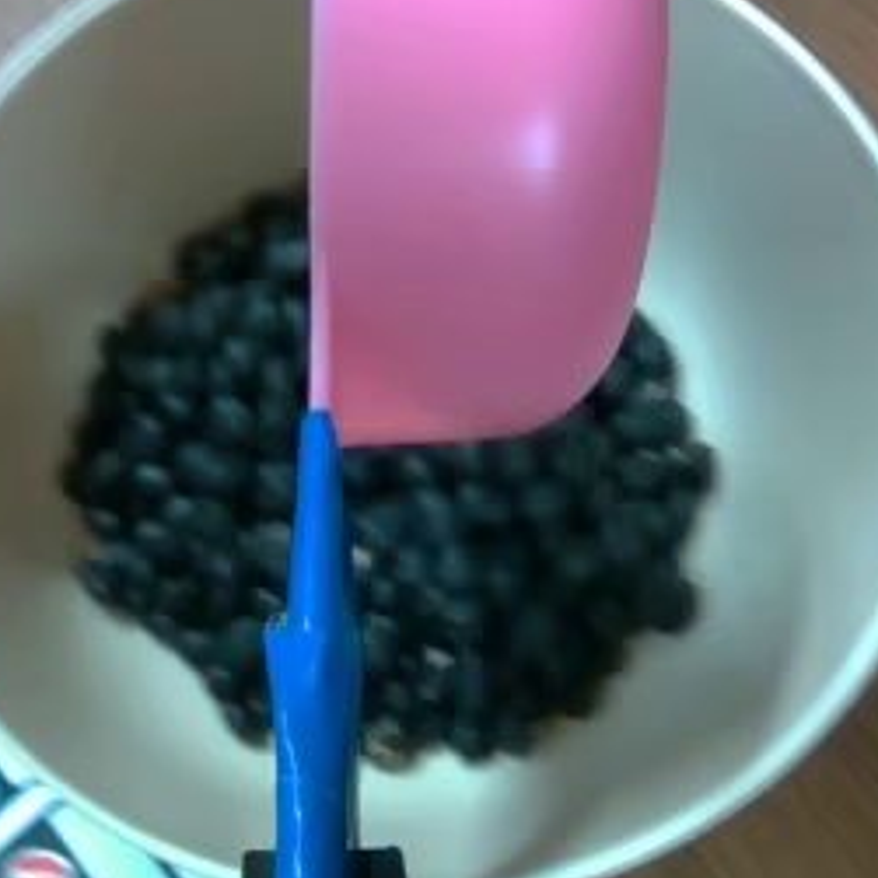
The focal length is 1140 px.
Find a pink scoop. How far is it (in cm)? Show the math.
Pixel: (487, 43)
Opposite edges: (313, 194), (652, 194)
Size in the image = 652 − 313 = 339 px
True size ≈ 3.6 cm
Depth = focal length × true size / size in the image = 1140 × 3.6 / 339 = 12.1 cm
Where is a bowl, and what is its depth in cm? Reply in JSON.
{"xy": [127, 124], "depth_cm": 21.3}
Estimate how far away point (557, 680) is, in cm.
21.3
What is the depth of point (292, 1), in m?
0.207
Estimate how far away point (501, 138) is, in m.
0.113
